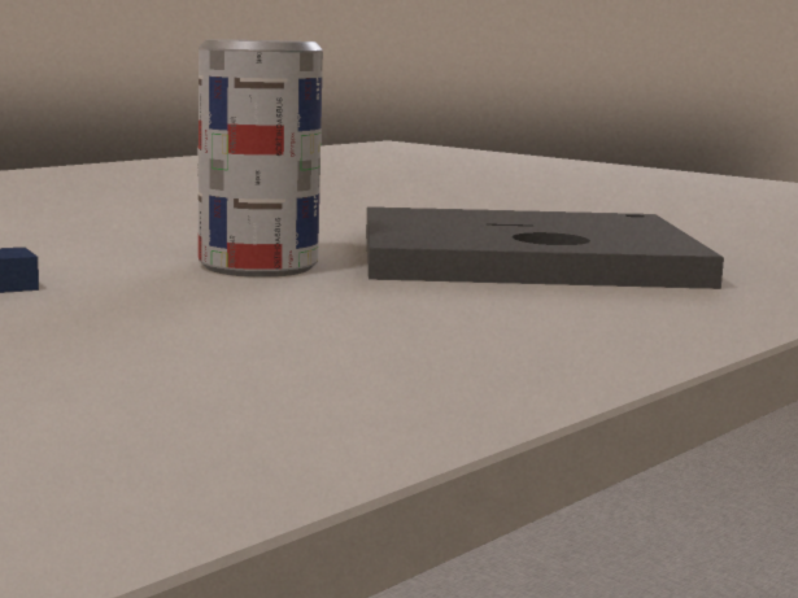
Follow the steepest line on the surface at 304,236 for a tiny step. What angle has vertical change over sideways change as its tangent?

90 degrees

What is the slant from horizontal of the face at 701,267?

90 degrees

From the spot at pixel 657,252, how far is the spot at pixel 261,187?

21.2 cm

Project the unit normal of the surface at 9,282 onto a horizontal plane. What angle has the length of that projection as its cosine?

0 degrees

